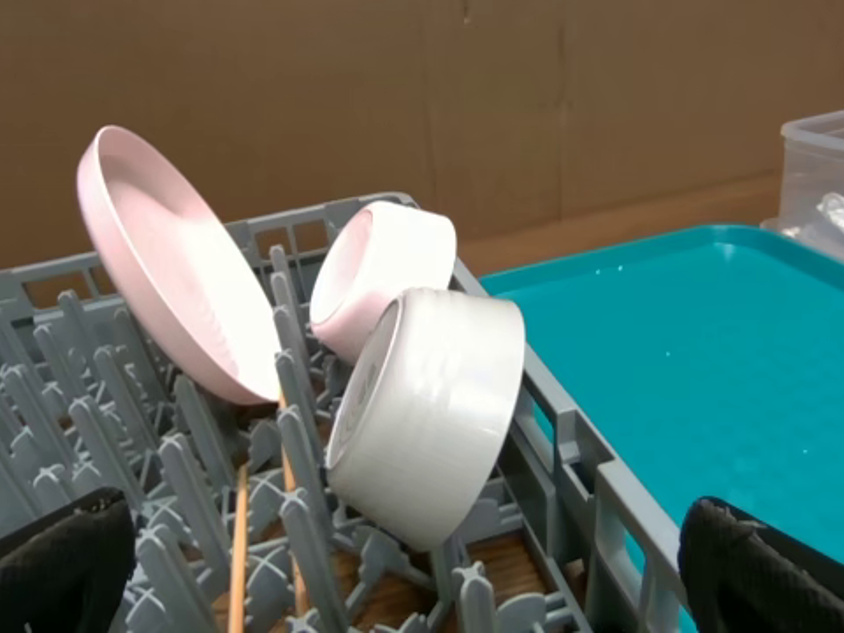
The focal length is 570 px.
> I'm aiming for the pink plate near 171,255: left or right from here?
Left
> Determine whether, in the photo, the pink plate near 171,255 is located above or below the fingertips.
Above
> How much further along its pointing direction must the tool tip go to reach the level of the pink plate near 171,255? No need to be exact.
28 centimeters
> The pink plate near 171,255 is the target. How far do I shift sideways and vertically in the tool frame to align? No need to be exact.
15 centimeters left, then 5 centimeters down
